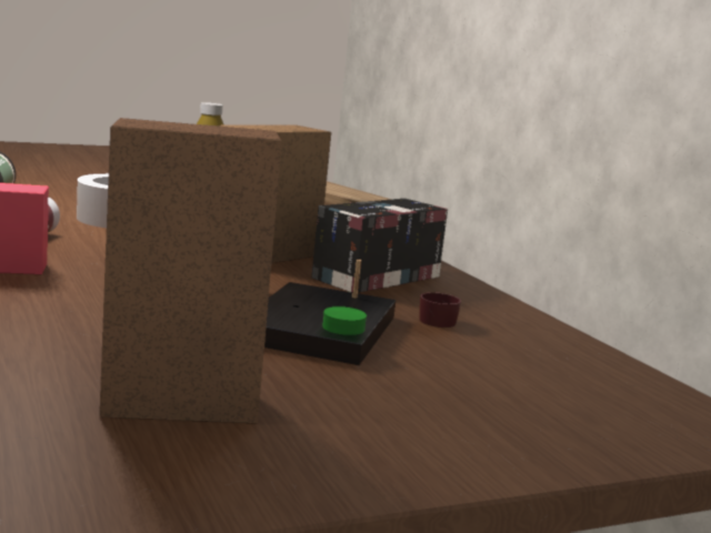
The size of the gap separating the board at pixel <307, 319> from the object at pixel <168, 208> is 9.3 cm.
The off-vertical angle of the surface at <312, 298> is 90 deg.
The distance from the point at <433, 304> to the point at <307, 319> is 13.2 cm.
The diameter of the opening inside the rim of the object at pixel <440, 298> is 3.5 cm.
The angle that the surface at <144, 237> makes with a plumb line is 0 deg.
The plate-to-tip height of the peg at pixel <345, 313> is 1.2 cm.
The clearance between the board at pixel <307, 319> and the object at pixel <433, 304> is 2.2 cm.
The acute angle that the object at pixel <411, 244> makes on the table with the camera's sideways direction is 47 deg.
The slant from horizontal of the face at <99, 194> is 90 deg.
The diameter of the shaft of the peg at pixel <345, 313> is 3.4 cm.
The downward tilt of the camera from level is 14 deg.
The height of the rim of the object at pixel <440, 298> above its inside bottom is 1.8 cm.
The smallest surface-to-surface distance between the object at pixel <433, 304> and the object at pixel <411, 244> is 8.3 cm.
